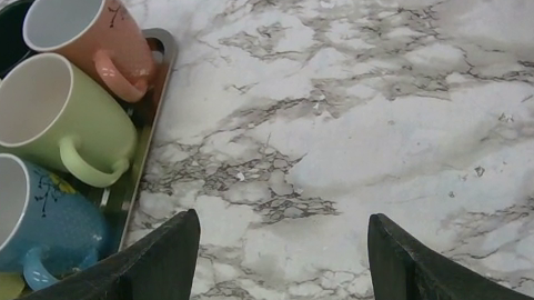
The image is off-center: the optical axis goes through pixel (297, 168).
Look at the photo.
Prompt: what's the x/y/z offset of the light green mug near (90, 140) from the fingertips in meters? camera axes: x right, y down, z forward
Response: (-0.159, -0.042, 0.195)

